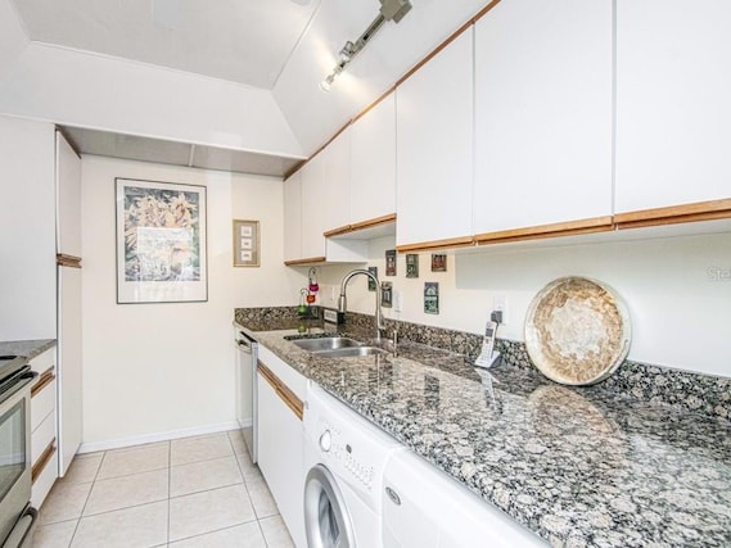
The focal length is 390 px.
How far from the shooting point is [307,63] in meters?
2.12

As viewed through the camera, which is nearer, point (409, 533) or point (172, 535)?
point (409, 533)

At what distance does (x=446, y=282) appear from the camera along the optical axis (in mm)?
1874

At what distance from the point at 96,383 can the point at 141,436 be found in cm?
51

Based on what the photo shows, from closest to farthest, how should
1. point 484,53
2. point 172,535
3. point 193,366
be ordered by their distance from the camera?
point 484,53
point 172,535
point 193,366

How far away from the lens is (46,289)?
87.4 inches

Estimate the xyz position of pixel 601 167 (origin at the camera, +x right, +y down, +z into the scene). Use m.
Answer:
(0.55, -0.25, 0.90)

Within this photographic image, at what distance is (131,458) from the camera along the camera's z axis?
2672mm

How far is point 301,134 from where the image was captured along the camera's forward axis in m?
2.66

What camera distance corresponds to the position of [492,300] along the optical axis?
1.60 meters

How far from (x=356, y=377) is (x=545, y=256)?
2.61 feet

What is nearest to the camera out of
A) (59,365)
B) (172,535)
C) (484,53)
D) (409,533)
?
(409,533)

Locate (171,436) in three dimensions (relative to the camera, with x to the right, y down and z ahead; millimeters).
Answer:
(-1454, 1225, 2989)

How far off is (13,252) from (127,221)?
30.5 inches

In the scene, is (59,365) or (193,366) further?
(193,366)

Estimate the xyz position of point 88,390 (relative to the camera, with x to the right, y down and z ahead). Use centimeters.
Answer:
(-194, 82, 279)

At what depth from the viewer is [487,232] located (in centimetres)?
122

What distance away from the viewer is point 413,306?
2117mm

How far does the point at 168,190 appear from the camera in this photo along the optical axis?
9.83 ft

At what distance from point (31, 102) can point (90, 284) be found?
1190 millimetres

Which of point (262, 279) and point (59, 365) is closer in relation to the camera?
point (59, 365)

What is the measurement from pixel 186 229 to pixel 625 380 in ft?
9.62

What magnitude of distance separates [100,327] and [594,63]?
3.19 m
